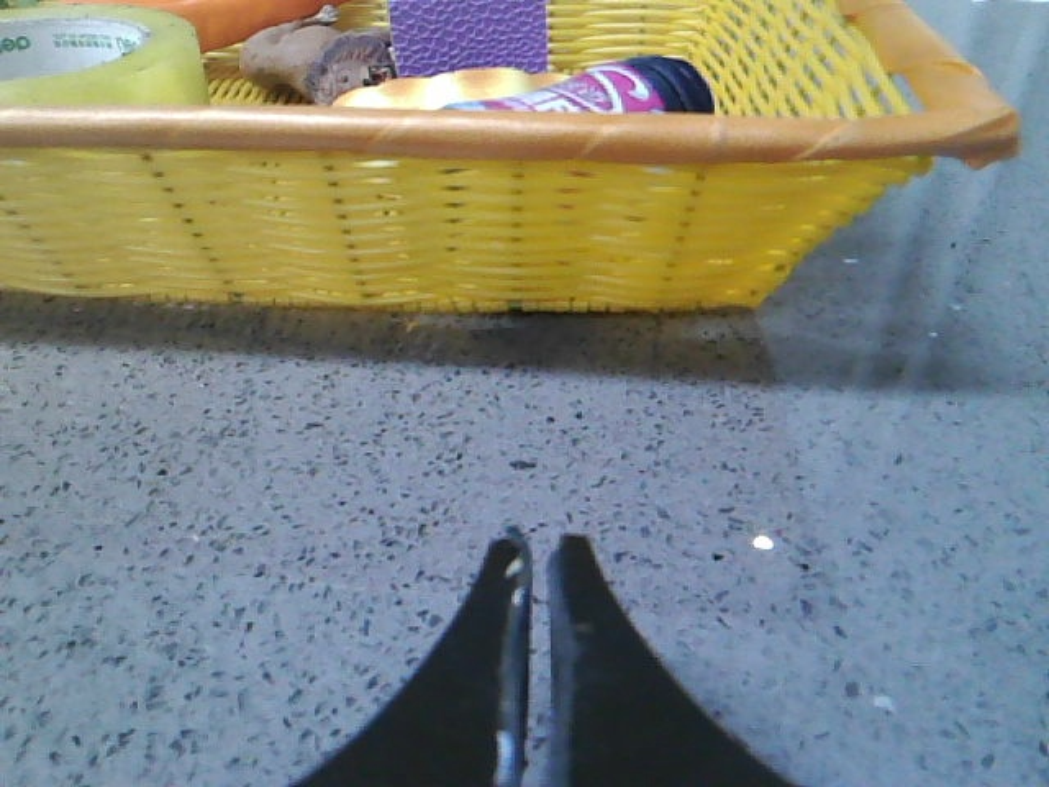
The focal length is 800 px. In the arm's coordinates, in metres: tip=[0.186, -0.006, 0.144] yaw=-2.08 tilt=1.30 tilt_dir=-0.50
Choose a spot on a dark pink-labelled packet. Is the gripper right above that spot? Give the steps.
Dark pink-labelled packet: pixel (607, 86)
Where the gripper would land: (544, 739)
Gap right in the picture ≈ 0.025 m
Gap up in the picture ≈ 0.160 m
Picture right, in the arm's axes = (cos(yaw), sin(yaw)) = (cos(-2.08), sin(-2.08)) = (-0.487, -0.873)
Picture up, in the arm's axes = (-sin(yaw), cos(yaw)) = (0.873, -0.487)
Move = gap right × picture right + gap up × picture up = 0.025 × (-0.487, -0.873) + 0.160 × (0.873, -0.487) = (0.128, -0.100) m
Goal = tip + move = (0.186, -0.006) + (0.128, -0.100) = (0.314, -0.106) m
Length of the move = √(0.128² + (-0.100)²) = 0.162 m
Lined up (within 0.02 m)? 0.162 ≥ 0.02, so no
